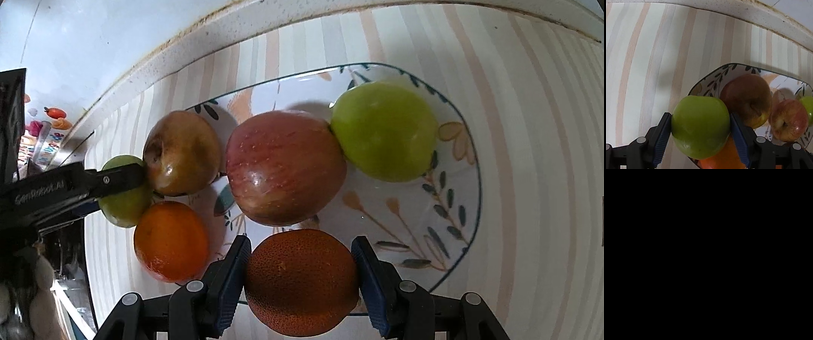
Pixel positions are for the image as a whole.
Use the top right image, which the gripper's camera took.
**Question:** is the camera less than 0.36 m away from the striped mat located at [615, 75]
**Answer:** yes

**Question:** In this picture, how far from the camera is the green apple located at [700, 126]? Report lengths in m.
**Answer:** Its depth is about 0.095 m.

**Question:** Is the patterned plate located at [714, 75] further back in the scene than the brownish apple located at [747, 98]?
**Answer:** yes

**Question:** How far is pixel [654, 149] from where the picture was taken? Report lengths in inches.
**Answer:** Looks like 2.6 in.

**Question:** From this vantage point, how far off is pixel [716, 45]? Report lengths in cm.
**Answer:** Close to 18.9 cm.

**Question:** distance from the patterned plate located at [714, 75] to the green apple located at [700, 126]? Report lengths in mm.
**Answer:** Close to 77 mm.

